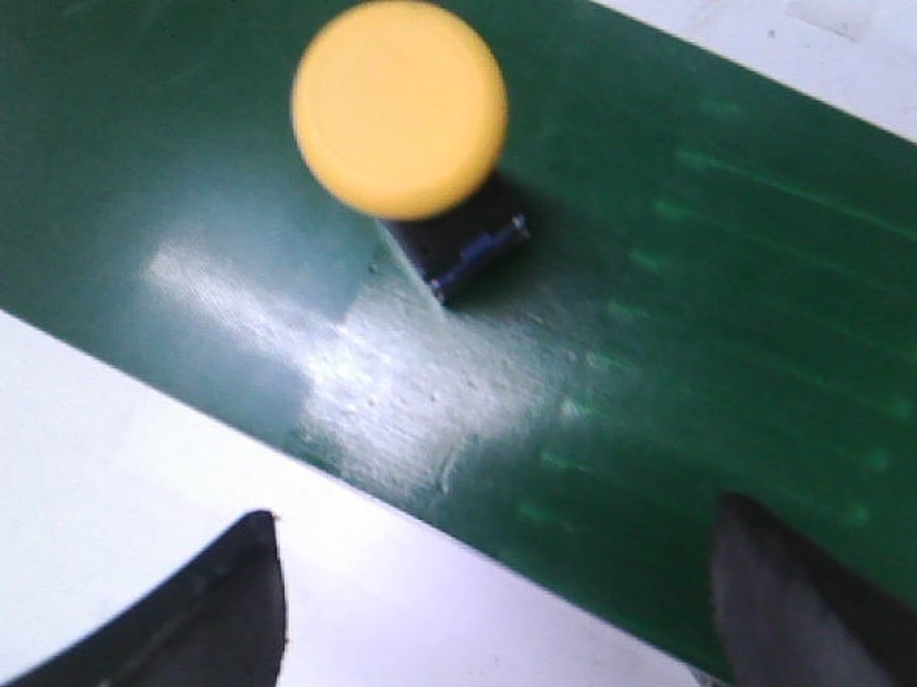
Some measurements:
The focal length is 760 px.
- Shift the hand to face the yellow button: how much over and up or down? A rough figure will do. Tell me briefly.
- Adjust 17 mm to the left and 66 mm up.
